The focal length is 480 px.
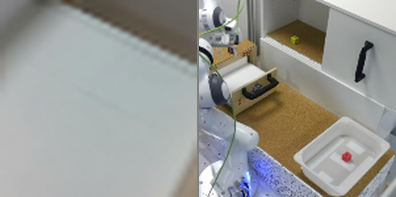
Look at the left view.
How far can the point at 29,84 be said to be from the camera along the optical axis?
413mm

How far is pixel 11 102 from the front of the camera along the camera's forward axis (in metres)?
0.399

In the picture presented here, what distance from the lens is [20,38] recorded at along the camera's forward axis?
0.442 metres

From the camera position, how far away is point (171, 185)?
35.9 centimetres

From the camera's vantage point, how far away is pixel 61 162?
369 mm

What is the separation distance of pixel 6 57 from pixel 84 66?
2.71 inches

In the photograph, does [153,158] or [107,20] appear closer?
[153,158]

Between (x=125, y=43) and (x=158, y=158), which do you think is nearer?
(x=158, y=158)

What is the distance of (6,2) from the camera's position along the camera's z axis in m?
0.436

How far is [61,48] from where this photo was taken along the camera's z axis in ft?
1.449

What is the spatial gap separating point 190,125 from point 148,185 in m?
0.067

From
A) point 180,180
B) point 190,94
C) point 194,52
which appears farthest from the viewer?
point 194,52

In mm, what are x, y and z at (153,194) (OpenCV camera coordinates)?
(40, 70, 354)

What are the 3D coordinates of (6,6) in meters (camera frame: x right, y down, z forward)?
(-0.083, -0.084, 0.440)

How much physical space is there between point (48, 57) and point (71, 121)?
72 millimetres

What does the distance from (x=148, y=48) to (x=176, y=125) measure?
9.1 centimetres

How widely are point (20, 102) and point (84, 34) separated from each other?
99 mm

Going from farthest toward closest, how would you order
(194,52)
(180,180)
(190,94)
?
(194,52) → (190,94) → (180,180)

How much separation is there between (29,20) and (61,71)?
0.067 metres

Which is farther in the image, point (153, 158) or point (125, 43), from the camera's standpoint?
point (125, 43)

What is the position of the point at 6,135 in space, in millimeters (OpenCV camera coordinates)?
(-71, 28, 380)

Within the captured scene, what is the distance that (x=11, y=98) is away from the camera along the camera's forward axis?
40.2 centimetres

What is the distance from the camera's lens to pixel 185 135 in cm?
38.9
